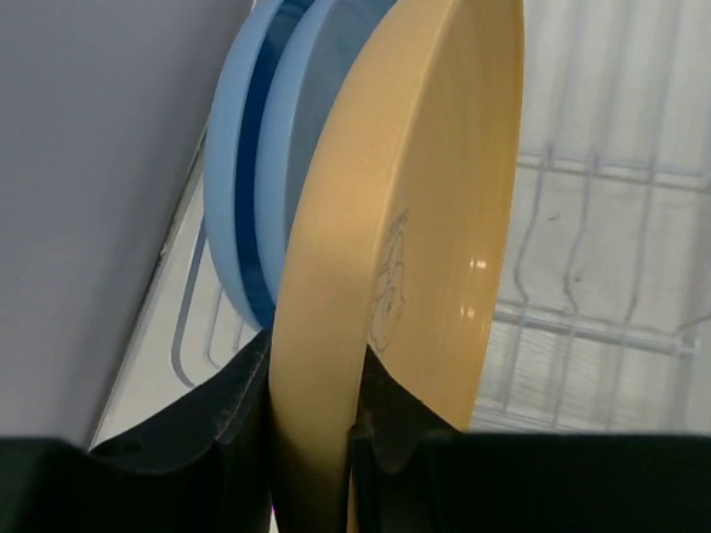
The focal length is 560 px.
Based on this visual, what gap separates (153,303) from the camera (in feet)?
1.433

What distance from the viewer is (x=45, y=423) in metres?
0.409

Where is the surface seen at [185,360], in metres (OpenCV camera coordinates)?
(-0.131, 0.073, 0.424)

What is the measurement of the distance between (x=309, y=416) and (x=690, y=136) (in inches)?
15.33

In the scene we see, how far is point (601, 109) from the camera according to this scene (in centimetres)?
39.5

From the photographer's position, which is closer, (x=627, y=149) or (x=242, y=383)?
(x=242, y=383)

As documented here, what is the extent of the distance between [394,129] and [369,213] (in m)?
0.015

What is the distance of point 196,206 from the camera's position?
0.444 meters

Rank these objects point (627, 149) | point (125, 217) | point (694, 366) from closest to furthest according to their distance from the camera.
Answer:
point (694, 366), point (627, 149), point (125, 217)

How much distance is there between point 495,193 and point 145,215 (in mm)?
303

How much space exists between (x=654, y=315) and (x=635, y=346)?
0.024 meters

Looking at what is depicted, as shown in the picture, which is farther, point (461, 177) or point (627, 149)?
point (627, 149)

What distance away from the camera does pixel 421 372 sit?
22.5 centimetres

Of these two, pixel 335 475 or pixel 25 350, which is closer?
pixel 335 475

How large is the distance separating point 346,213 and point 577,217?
333 mm

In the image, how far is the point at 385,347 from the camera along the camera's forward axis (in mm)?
188

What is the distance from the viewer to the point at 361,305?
3.53 inches

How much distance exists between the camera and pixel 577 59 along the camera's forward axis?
40.4cm

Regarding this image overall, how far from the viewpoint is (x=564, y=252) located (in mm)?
384

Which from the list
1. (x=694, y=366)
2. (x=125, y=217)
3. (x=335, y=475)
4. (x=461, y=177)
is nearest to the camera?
(x=335, y=475)

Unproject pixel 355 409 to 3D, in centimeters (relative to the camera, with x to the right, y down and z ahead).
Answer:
(0.0, 2.3, 9.1)

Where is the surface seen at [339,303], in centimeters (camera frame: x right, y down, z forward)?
(-0.3, 0.6, 9.0)

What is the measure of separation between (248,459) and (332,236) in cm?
3.7
